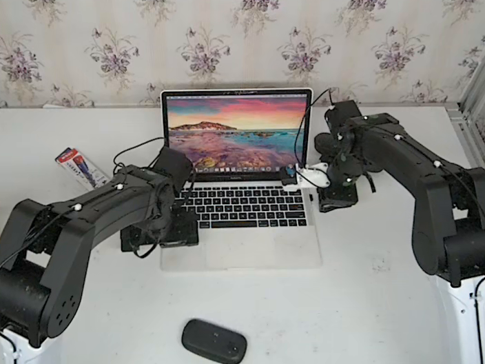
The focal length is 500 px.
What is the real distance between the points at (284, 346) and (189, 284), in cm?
20.0
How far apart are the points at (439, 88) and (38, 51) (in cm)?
97.2
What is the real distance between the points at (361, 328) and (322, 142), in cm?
41.0
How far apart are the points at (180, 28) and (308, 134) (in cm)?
36.7
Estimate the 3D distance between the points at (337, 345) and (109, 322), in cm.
40.1
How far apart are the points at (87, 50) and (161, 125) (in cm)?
29.4
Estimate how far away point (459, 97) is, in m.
1.269
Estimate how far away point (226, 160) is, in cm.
105.8
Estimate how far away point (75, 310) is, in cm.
55.4
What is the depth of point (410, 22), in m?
1.111
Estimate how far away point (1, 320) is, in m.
0.543
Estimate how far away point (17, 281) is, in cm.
52.8
